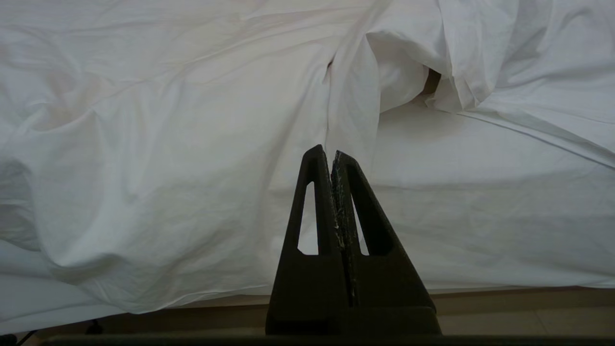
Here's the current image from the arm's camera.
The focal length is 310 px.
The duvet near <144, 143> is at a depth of 23.0 cm.
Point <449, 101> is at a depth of 32.7 cm.
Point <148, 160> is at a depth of 22.4 cm.
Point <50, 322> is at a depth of 44.8 cm.
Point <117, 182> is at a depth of 22.5 cm.
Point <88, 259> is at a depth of 23.5 cm.
